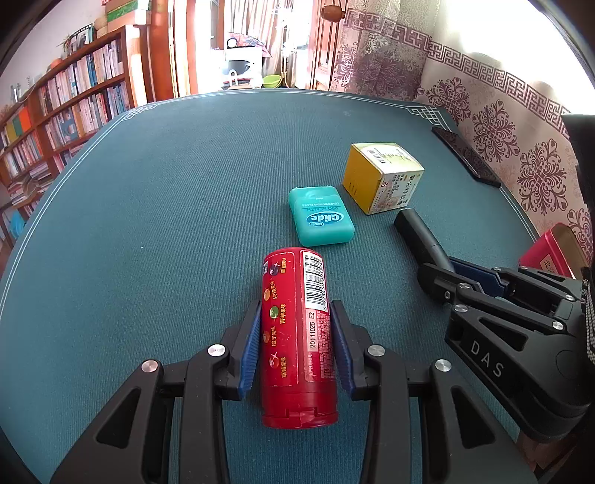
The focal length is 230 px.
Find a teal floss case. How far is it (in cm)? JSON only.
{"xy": [321, 217], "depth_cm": 15.4}
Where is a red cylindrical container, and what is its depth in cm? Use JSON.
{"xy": [298, 387], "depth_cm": 8.1}
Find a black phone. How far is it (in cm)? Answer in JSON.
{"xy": [465, 153], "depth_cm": 29.3}
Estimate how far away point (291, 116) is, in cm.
29.8
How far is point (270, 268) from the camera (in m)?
0.118
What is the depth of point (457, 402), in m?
0.048
